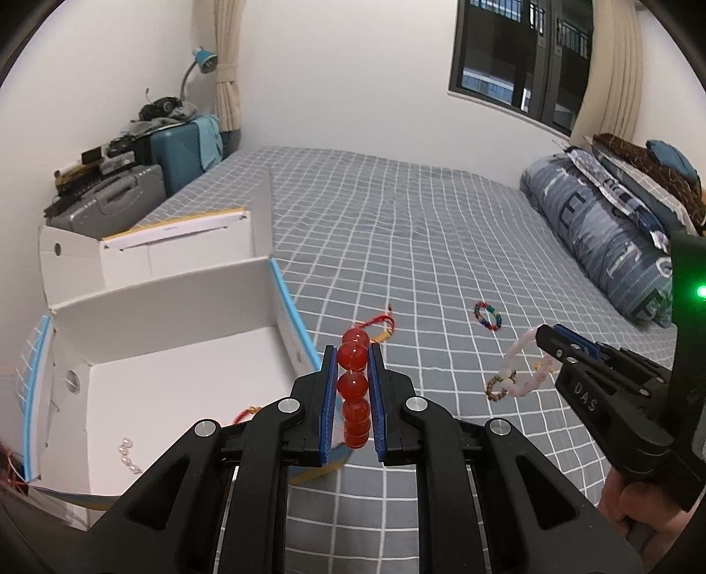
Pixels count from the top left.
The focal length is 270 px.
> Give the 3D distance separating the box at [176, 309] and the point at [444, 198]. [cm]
approx. 94 cm
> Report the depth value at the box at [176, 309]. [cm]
approx. 29 cm
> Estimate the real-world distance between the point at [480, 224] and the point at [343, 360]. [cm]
approx. 88 cm
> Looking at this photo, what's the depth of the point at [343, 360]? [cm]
approx. 12 cm
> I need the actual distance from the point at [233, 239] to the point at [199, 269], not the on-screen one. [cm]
approx. 24 cm
